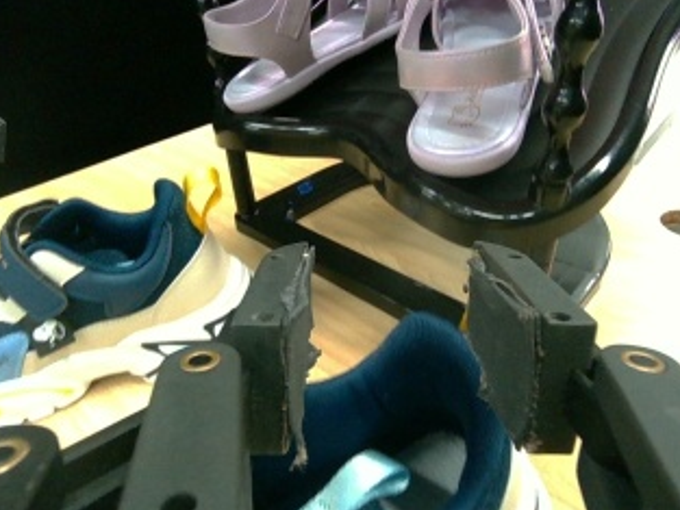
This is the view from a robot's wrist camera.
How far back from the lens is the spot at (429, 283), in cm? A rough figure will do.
About 33 centimeters.
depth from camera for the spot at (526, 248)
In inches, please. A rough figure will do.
Maybe 8 inches.
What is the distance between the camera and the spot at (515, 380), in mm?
Looks like 79 millimeters.
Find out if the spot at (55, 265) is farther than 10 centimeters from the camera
Yes
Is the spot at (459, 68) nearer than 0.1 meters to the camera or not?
No
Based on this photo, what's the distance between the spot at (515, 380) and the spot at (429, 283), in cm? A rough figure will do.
roughly 26 centimeters
